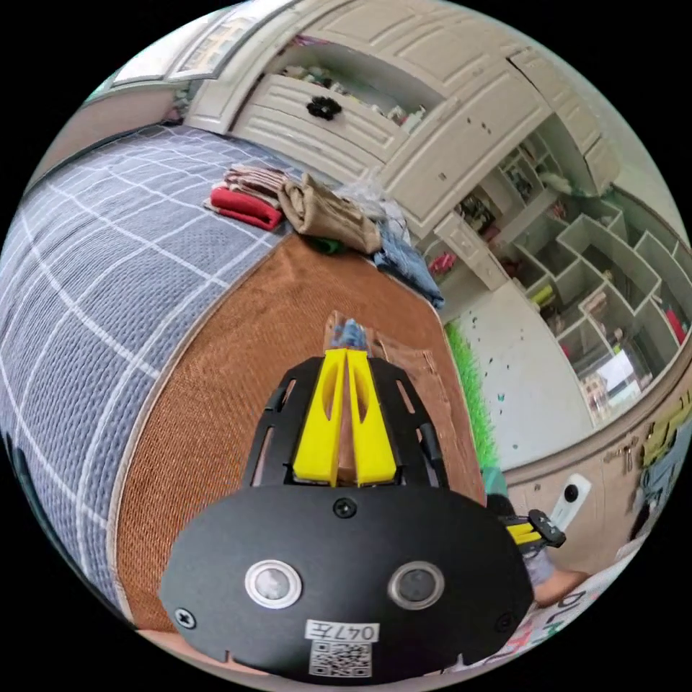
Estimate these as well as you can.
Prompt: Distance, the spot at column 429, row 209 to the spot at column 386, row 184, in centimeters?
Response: 70.0 cm

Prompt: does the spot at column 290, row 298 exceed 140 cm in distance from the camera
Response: no

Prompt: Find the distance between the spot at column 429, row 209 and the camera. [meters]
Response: 2.295 m

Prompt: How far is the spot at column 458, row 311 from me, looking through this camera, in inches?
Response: 148.3 in

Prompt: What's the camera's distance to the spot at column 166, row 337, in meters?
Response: 0.437 m

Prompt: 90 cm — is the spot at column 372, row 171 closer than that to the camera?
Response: no

